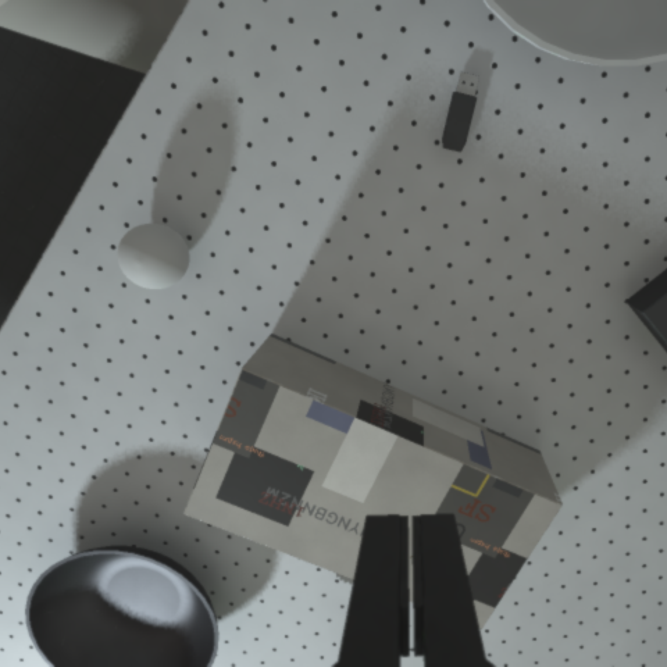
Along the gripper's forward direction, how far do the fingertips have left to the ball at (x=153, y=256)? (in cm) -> 23.7 centimetres.
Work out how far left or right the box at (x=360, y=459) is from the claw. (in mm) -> Left: 30 millimetres.
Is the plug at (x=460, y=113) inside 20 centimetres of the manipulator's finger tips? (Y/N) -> N.
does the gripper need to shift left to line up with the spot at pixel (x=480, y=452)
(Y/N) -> N.
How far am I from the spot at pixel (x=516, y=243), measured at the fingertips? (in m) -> 0.284 metres.
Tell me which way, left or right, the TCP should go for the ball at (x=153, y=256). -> Left.
